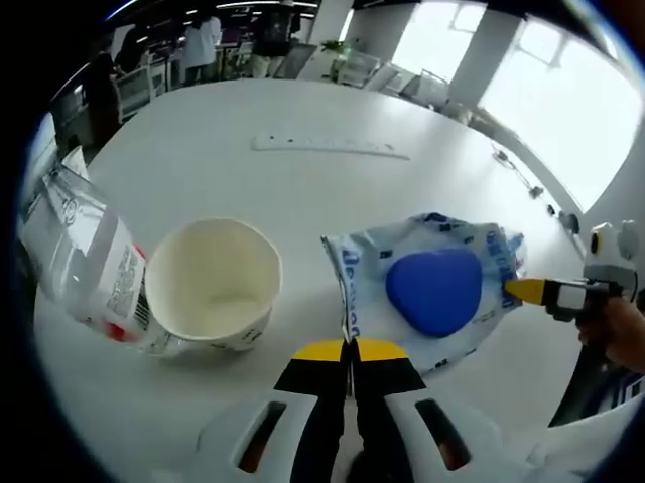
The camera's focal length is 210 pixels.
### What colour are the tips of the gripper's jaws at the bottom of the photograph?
The tips of the gripper's jaws are yellow.

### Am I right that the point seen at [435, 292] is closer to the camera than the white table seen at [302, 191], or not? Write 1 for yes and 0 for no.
1

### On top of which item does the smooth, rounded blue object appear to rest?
On the printed packet

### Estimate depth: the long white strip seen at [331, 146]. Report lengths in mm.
about 340 mm

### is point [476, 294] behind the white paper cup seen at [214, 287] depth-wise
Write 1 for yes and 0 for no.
1

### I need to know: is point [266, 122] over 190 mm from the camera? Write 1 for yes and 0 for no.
1

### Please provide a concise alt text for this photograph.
A gripper is positioned over a table holding a cup, a clear bottle and a printed packet in a bright office.

